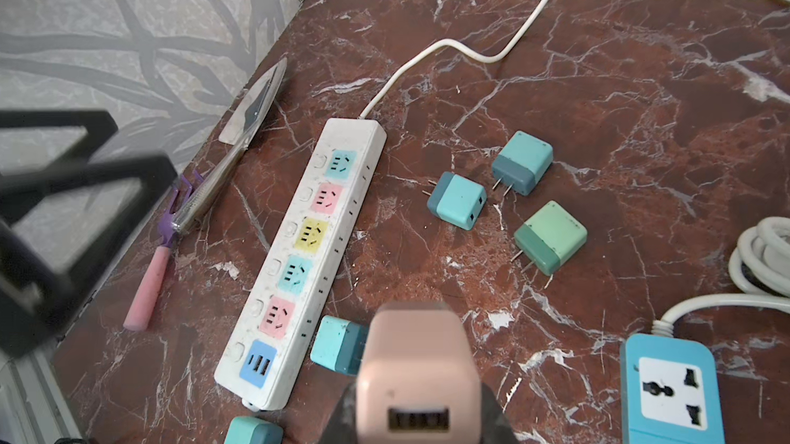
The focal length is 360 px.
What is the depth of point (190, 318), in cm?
44.5
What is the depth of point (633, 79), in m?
0.361
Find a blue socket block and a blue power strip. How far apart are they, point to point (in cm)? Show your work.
Blue socket block: at (456, 202), depth ≈ 34.5 cm
Blue power strip: at (674, 440), depth ≈ 21.7 cm
Difference across the image ≈ 17.8 cm
Depth difference = 34.5 − 21.7 = 12.8 cm
Total distance = √(difference across the image² + depth difference²) = √(17.8² + 12.8²) = 21.9 cm
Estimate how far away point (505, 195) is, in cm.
35.8
